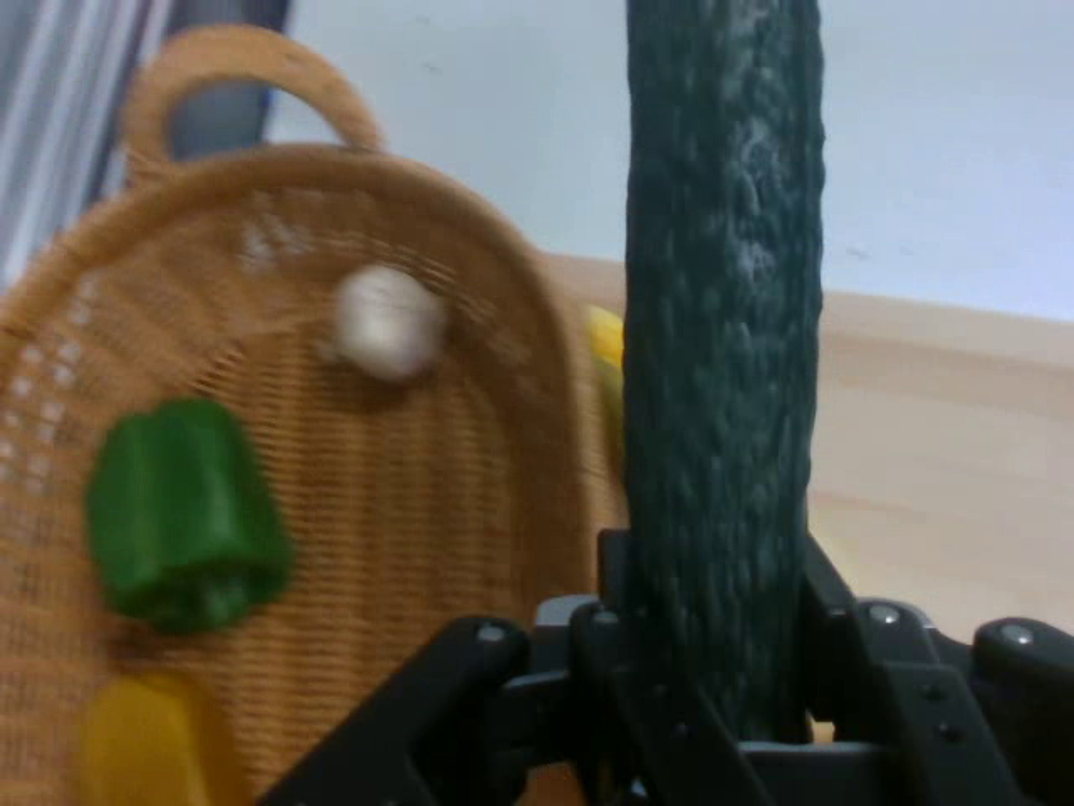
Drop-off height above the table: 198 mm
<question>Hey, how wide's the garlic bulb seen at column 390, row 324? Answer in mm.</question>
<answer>48 millimeters</answer>
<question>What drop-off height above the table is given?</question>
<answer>The drop-off height given is 198 mm.</answer>
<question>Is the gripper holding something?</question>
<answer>Yes, it is.</answer>
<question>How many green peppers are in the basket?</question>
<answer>There is one green pepper in the basket.</answer>
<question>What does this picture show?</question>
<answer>A black gripper holds a long dark green cucumber next to a woven basket with a green pepper, a white bulb like garlic and a yellow item inside.</answer>
